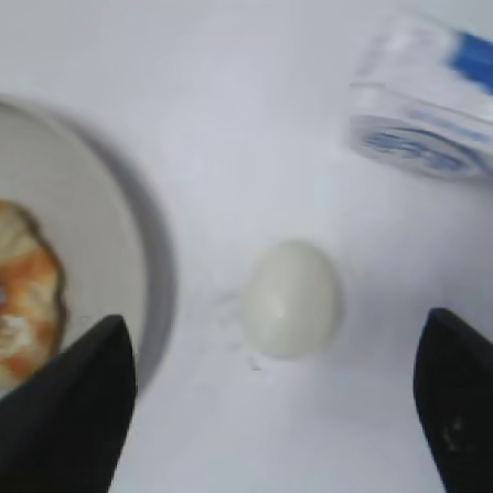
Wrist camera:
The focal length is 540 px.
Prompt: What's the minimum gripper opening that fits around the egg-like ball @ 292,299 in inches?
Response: I'd estimate 2.2 inches.

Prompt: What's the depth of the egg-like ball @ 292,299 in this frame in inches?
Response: Depth: 12.0 inches.

